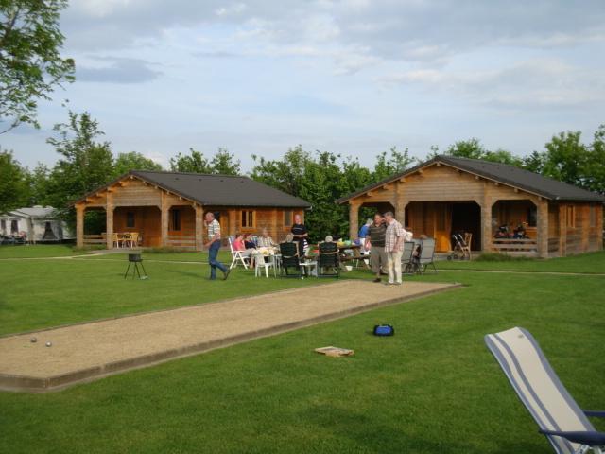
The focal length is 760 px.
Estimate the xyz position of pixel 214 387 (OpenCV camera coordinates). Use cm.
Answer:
(-87, 158, 748)

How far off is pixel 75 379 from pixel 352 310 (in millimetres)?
5903

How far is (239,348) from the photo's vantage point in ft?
31.4

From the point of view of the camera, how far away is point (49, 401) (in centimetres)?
705

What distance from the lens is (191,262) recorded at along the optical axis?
94.2 feet

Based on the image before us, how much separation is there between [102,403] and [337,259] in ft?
45.3

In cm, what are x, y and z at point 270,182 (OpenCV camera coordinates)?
(-232, -329, 5566)

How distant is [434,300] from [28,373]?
848 cm

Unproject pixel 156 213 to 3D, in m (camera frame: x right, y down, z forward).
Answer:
(-8.26, -0.78, 42.97)

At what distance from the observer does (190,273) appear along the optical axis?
889 inches

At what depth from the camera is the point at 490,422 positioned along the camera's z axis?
629 centimetres

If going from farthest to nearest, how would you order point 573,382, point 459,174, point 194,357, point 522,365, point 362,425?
point 459,174 → point 194,357 → point 573,382 → point 362,425 → point 522,365

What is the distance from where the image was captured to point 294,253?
66.3ft

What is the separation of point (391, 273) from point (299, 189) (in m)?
37.1

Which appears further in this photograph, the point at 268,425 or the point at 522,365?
the point at 268,425

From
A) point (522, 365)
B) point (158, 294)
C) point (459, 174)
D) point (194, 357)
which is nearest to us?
point (522, 365)

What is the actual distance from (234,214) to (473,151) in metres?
25.4

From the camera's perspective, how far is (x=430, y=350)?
9281 mm

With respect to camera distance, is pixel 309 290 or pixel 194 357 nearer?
pixel 194 357

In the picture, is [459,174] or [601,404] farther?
[459,174]

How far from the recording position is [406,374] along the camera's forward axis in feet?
26.3

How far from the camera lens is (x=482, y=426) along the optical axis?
6.18m

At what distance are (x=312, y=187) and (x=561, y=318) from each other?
113ft
